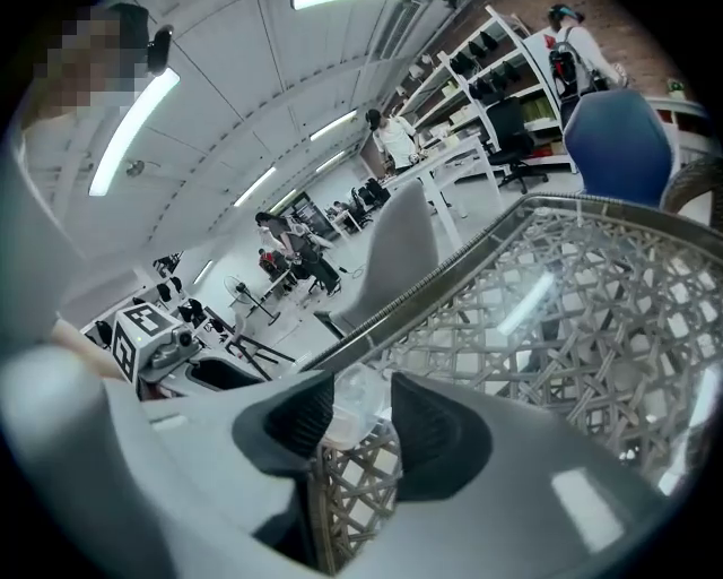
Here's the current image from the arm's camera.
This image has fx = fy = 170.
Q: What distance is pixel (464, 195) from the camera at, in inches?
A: ~88.2 in
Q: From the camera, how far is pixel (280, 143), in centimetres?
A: ~276.2 cm
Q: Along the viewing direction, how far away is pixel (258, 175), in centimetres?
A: ~329.4 cm
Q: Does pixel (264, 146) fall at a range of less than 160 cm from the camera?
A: No
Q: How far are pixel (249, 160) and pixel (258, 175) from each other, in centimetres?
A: ~86.1 cm
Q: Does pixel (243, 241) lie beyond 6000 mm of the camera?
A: No
